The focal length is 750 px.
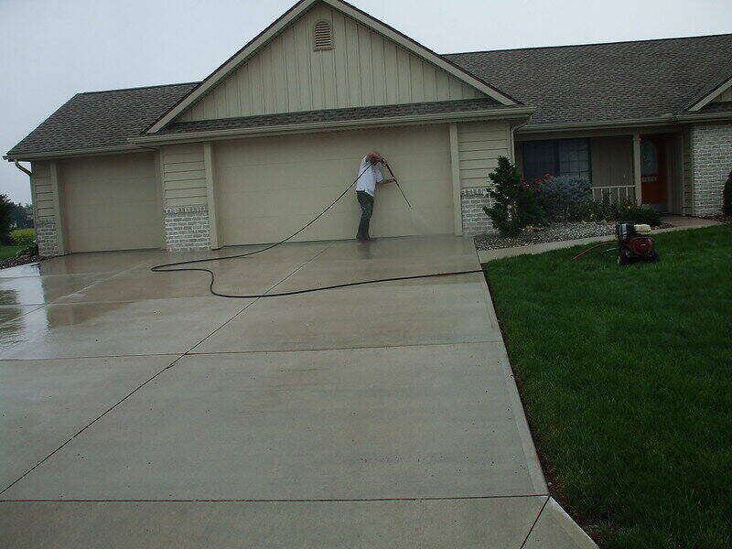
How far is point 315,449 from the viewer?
171 inches

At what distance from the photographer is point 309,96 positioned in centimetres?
1578

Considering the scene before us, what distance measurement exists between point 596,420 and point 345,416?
1.55 metres

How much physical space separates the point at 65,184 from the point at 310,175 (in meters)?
6.39

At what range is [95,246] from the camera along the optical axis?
18.2 metres

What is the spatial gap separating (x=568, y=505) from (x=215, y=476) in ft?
6.02

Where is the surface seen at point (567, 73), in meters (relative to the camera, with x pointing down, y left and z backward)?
(-5.46, -5.48, -20.34)

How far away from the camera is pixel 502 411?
478 cm

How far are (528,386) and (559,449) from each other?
1.09 m

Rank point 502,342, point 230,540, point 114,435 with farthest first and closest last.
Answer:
point 502,342 → point 114,435 → point 230,540

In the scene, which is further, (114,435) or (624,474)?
(114,435)

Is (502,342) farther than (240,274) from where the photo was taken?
No

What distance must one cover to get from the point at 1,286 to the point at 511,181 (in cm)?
893

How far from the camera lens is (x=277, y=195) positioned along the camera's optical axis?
640 inches

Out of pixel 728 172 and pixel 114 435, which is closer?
pixel 114 435

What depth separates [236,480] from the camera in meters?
3.97

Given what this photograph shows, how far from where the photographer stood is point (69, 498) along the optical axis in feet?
12.6

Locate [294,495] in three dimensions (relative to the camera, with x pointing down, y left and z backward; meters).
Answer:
(1.11, 0.36, -3.77)

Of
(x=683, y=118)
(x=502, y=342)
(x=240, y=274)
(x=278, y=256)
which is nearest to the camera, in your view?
(x=502, y=342)

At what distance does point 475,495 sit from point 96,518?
184 cm

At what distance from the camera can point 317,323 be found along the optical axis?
7.58m

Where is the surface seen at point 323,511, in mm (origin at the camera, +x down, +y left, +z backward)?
(1138, 204, -3588)

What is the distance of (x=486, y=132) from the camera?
15367 millimetres
